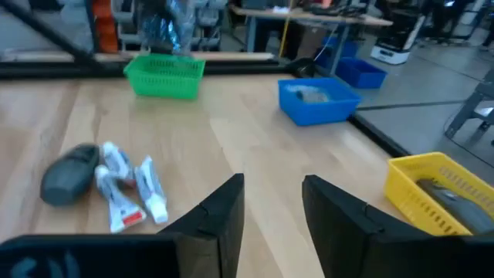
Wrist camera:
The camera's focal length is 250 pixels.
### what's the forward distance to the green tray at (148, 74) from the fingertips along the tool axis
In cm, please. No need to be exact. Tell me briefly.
Something like 40 centimetres.

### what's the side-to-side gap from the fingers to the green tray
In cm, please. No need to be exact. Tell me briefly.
Just about 20 centimetres to the left.

